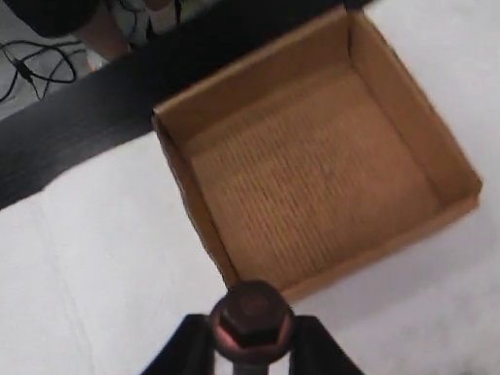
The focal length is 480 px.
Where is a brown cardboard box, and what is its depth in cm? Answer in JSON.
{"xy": [313, 159], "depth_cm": 38.4}
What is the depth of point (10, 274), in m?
0.360
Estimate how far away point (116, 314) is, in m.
0.344
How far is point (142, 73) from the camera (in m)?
0.430
